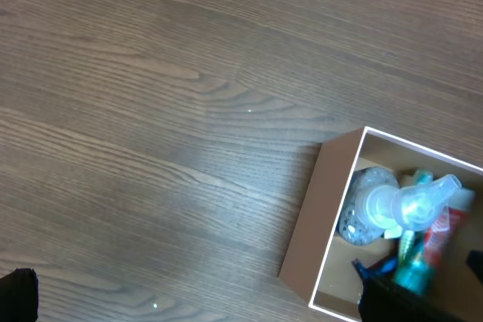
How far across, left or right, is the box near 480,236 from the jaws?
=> Right by 0.312 metres
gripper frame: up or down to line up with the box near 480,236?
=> Down
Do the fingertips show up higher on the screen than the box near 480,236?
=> No
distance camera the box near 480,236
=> 0.363 metres
